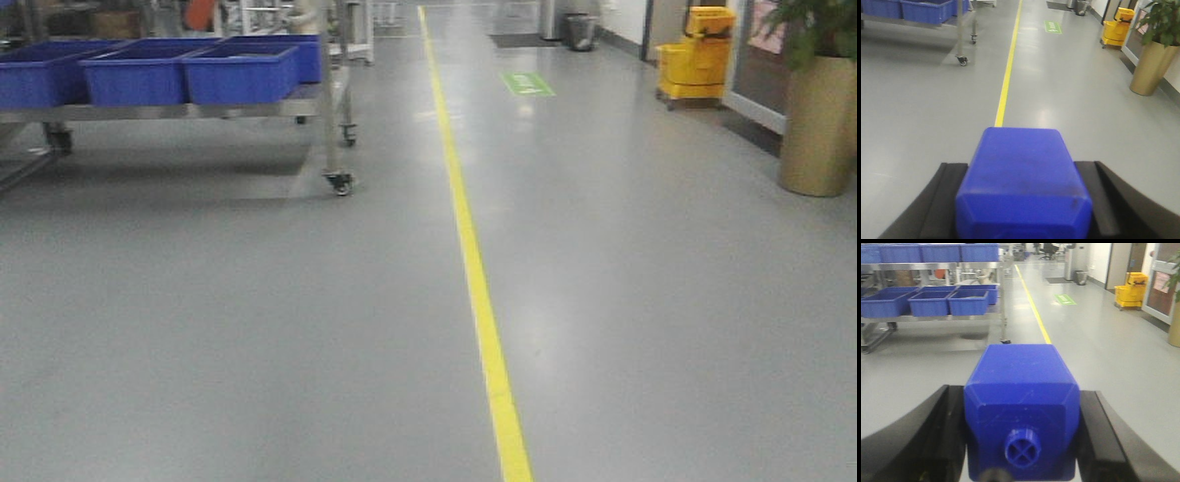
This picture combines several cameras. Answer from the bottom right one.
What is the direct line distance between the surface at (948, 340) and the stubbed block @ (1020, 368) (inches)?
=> 107.7 inches
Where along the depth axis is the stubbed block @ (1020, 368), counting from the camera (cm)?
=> 10.7 centimetres
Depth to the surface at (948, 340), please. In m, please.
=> 2.735 metres
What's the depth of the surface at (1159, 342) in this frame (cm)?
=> 266.5 centimetres
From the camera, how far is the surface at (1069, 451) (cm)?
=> 9.4 centimetres
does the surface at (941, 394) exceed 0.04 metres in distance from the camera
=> Yes
